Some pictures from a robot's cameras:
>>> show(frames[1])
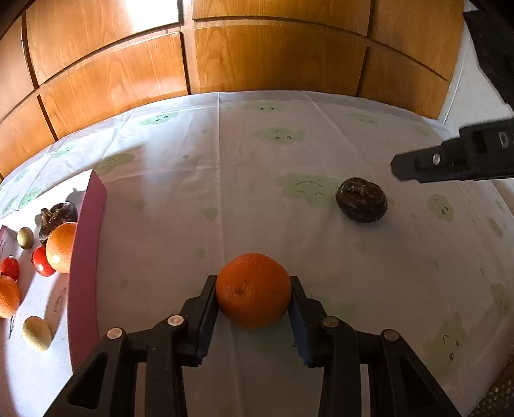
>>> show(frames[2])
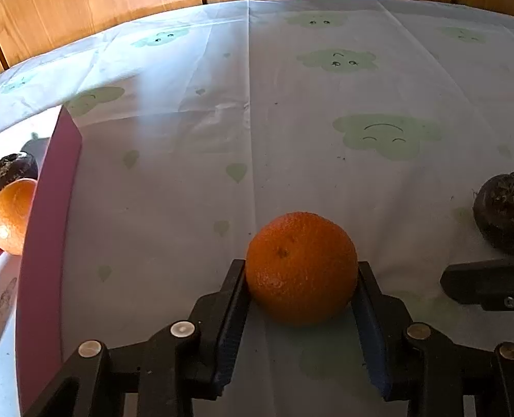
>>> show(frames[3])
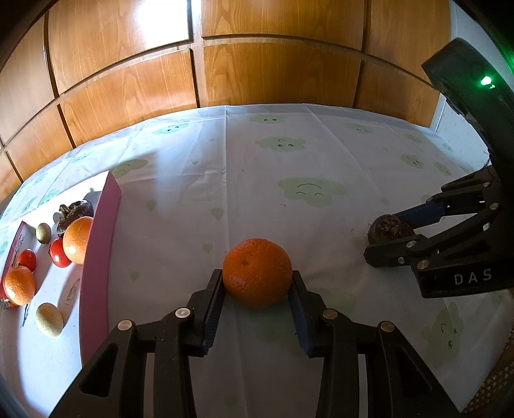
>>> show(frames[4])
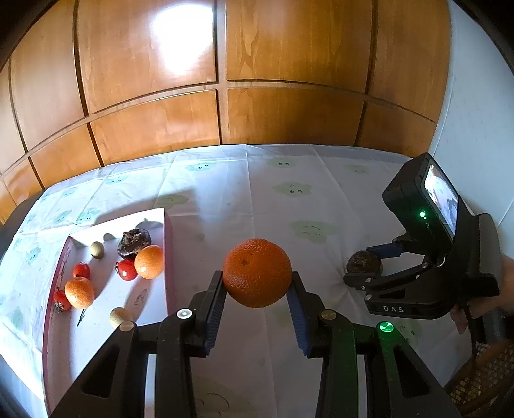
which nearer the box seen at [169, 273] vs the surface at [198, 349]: the surface at [198, 349]
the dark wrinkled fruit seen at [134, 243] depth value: 0.20 m
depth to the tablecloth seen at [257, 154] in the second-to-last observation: 0.22 m
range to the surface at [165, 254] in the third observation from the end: 0.14 m
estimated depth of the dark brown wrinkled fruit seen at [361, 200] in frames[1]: 0.15 m
